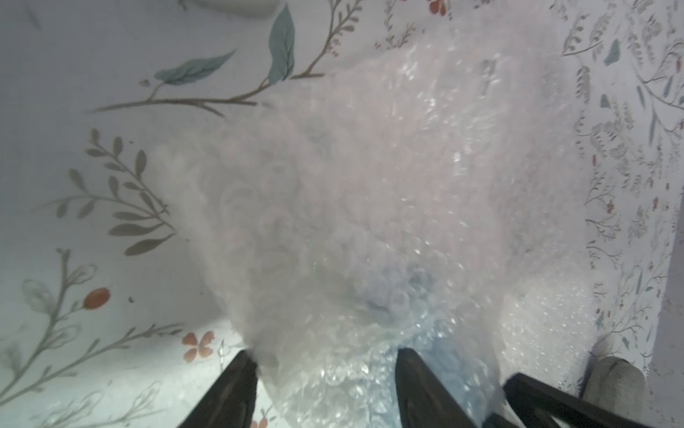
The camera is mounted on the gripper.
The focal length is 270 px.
Query: Is the spot at (x=31, y=262) at less than 0.18 meters from the camera? Yes or no?
Result: Yes
Query: Distance of the spot at (x=648, y=108) from the lens? Use m. Just the number.
Result: 0.287
Query: Which of these is closer to the viewer: the spot at (x=273, y=15) or the spot at (x=650, y=108)?
Result: spot at (x=273, y=15)
Query: Depth reading at the spot at (x=35, y=375)? Use m. Just the number.
Result: 0.083
Query: Tell me whether the spot at (x=159, y=335) is closer to the camera than the spot at (x=575, y=264). Yes or no?
Result: Yes
Query: What's the 3D distance the spot at (x=159, y=335) to the spot at (x=31, y=262)? Use m. Just the number.
Result: 0.044
